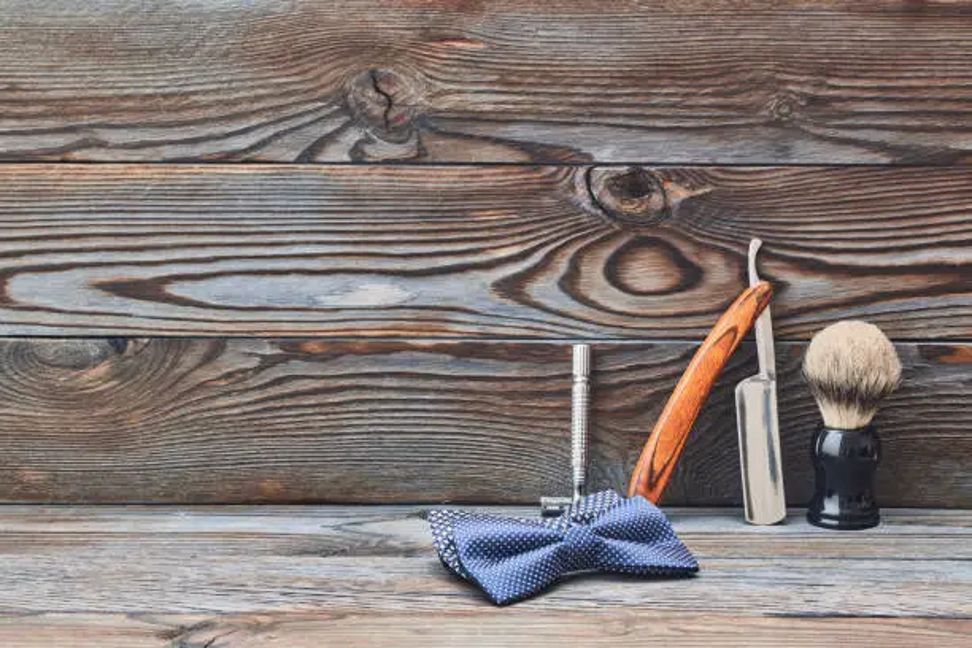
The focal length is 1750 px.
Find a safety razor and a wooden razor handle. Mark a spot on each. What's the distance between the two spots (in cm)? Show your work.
Safety razor: pixel (575, 434), depth ≈ 93.2 cm
Wooden razor handle: pixel (694, 393), depth ≈ 91.1 cm
Offset across the image ≈ 6.5 cm
Depth offset = 93.2 - 91.1 = 2.1 cm
Total distance = sqrt(offset across the image^2 + depth offset^2) = sqrt(6.5^2 + 2.1^2) = 6.8 cm
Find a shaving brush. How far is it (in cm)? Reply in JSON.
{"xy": [847, 420], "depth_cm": 89.0}
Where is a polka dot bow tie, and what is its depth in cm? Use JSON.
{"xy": [559, 545], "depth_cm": 82.4}
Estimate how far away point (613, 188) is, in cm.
96.0
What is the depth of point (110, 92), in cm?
96.2
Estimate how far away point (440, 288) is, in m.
0.965
